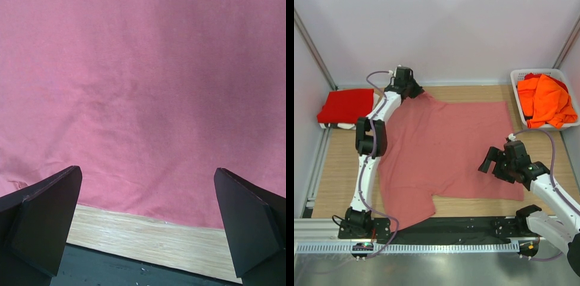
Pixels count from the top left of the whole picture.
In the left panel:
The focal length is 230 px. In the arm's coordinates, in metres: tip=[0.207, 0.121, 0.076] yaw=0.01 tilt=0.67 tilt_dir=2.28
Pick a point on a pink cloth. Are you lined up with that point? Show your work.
Pink cloth: at (149, 101)
Spot straight below the gripper: (180, 139)
Gap right in the picture ≈ -0.030 m
Gap up in the picture ≈ 0.030 m
Picture right, in the arm's axes = (cos(yaw), sin(yaw)) = (cos(0.01), sin(0.01)) = (1.000, 0.010)
Picture up, in the arm's axes = (-sin(yaw), cos(yaw)) = (-0.010, 1.000)
Move = gap right × picture right + gap up × picture up = -0.030 × (1.000, 0.010) + 0.030 × (-0.010, 1.000) = (-0.030, 0.030) m
New position = tip + move = (0.207, 0.121) + (-0.030, 0.030) = (0.177, 0.151) m
Distance to move = √((-0.030)² + 0.030²) = 0.042 m
Lined up (within 0.02 m)? 0.042 ≥ 0.02, so no
